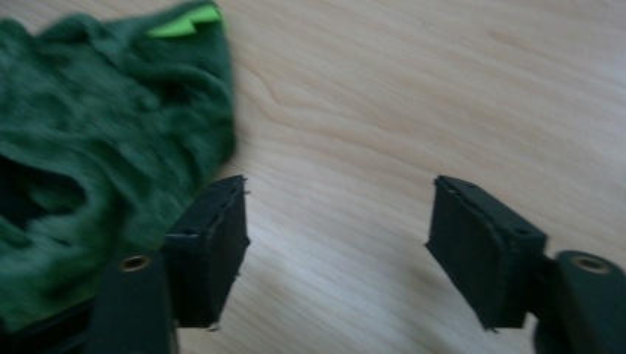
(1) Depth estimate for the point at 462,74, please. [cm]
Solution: 16.7 cm
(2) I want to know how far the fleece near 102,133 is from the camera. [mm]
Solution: 140 mm
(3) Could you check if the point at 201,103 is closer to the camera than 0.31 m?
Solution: yes
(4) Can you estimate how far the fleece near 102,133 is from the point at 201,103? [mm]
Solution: 44 mm
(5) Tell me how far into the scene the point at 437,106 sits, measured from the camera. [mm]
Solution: 157 mm
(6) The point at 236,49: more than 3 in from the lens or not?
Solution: yes
